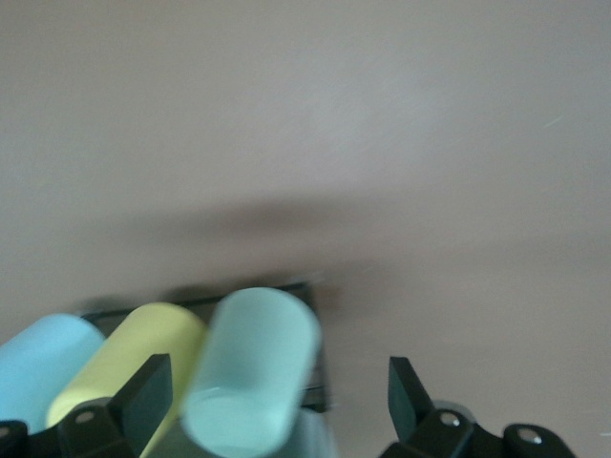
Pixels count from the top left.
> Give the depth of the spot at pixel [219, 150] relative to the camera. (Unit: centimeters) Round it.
33
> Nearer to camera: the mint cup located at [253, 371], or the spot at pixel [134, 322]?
mint cup located at [253, 371]
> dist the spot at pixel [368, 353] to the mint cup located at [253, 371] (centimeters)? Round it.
19
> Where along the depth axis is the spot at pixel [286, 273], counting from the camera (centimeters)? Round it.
35
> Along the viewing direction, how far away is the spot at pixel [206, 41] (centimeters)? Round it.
31
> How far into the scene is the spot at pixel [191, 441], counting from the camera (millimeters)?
233
